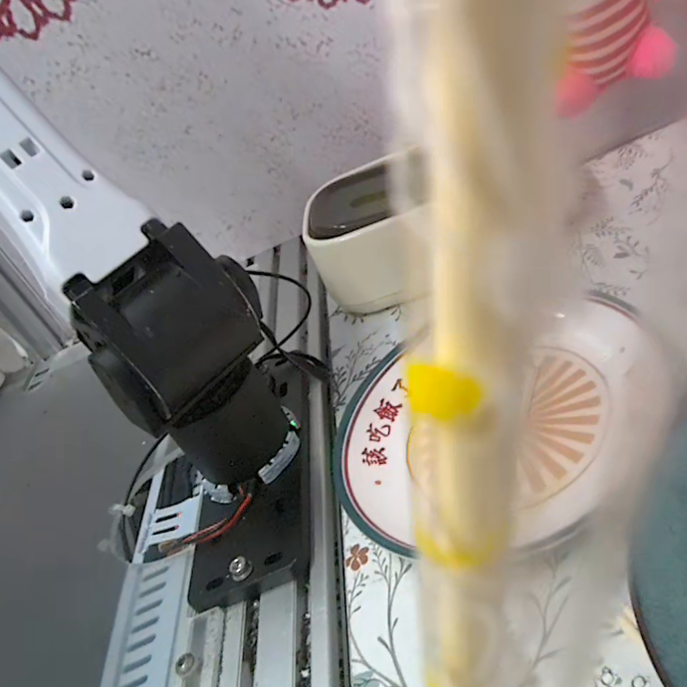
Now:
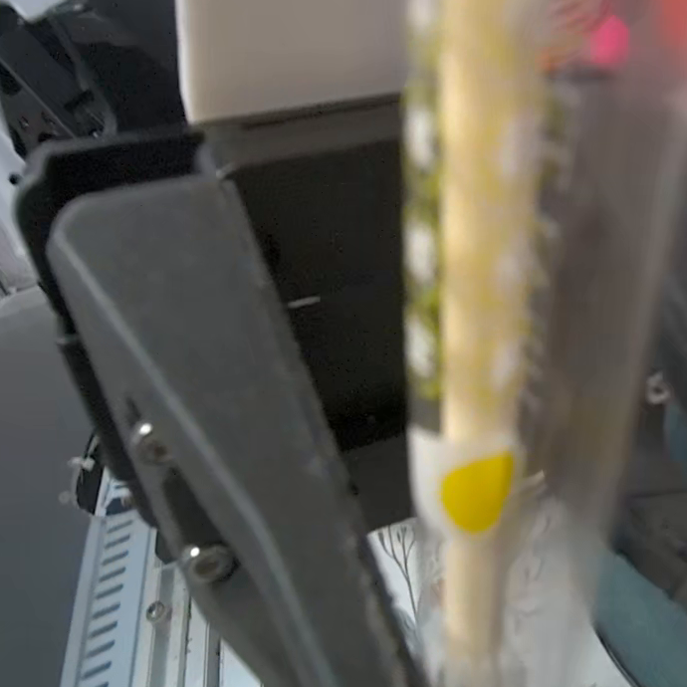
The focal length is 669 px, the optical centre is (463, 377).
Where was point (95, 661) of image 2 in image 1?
out of view
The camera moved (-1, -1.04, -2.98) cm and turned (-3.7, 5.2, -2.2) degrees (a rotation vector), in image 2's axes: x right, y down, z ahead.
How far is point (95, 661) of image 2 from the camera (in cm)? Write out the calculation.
In image 1: out of view, so can't triangulate
Depth by eye ≈ 35.9 cm
